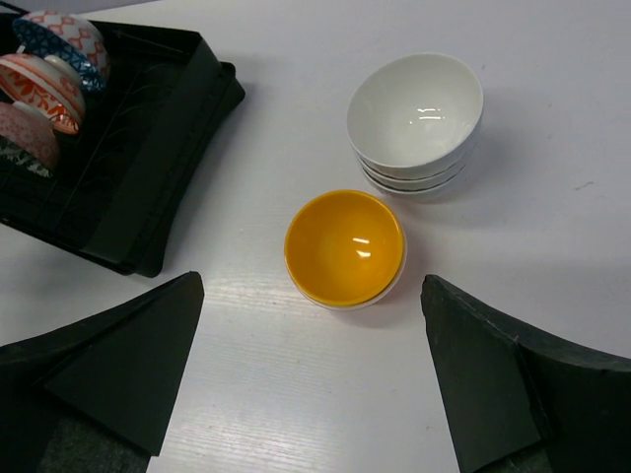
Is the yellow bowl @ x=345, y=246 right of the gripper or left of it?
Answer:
right
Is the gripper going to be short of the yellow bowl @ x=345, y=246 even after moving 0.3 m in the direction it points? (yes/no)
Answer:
no
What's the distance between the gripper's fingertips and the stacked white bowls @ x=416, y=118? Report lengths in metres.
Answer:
0.27 m
